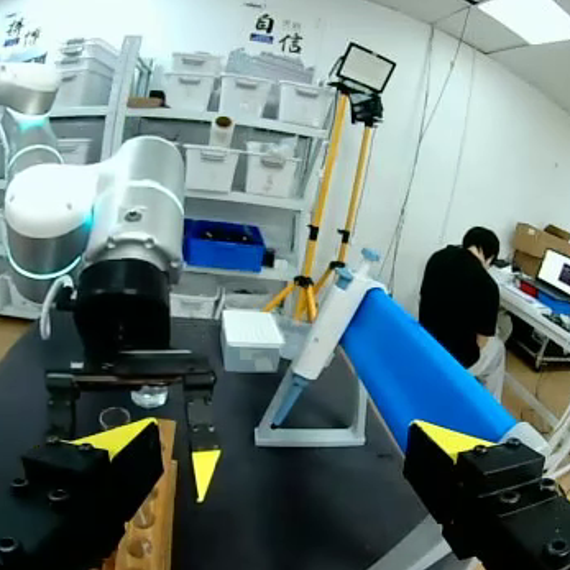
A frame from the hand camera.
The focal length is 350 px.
the white box at (250, 339) how wide
Answer: 116 millimeters
Taking depth into account, what's the distance between the rack at (140, 565) and the blue stand at (411, 368)?
Answer: 259 millimeters
Camera distance of the white box at (250, 339)?
Answer: 616 millimeters
How far from the camera would you say the blue stand at (411, 368) is?
Answer: 233 millimeters
